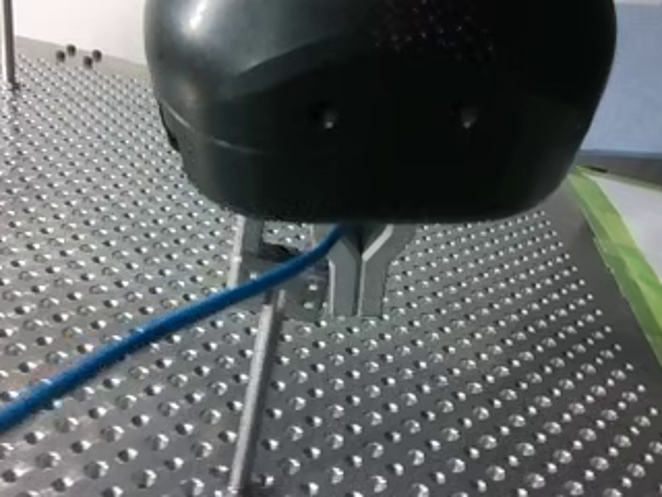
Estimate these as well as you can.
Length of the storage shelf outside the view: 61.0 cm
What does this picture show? A rounded black housing with grey gripper-like parts and a blue cable beneath it sits above a grey metal surface covered in rows of holes or dimples.
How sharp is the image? Somewhat soft and low-resolution
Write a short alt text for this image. Wrist-camera view of a dark rounded device over a dotted metal surface.
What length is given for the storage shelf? 61.0 cm
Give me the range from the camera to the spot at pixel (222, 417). 29.7 centimetres.
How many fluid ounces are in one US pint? 16 US fluid ounces
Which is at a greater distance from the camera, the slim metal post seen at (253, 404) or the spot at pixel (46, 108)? Farther: the spot at pixel (46, 108)
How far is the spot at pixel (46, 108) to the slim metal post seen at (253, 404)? Around 44.2 centimetres.
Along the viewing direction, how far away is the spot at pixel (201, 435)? 28.4 centimetres from the camera.
